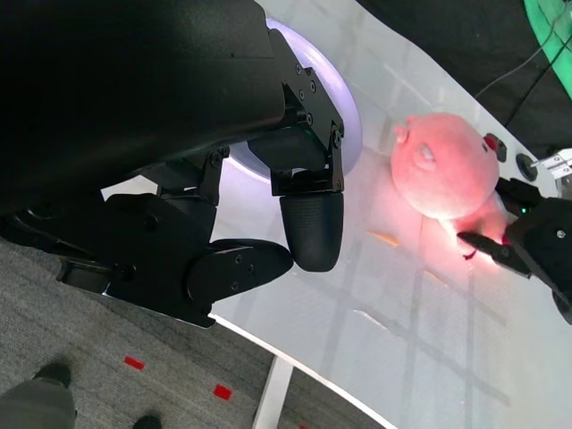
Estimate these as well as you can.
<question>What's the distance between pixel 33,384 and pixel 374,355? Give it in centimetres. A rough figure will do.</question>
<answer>I'd say 35 centimetres.</answer>
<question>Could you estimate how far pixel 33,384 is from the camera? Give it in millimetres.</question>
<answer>It's about 369 millimetres away.</answer>
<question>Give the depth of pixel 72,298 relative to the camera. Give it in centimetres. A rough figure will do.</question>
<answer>The camera is 79 centimetres from pixel 72,298.</answer>
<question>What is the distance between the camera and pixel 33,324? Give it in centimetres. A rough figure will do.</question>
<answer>The camera is 73 centimetres from pixel 33,324.</answer>
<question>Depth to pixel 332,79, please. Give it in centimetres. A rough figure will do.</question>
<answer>Pixel 332,79 sits about 41 centimetres away.</answer>
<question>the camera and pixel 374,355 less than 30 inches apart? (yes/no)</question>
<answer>yes</answer>
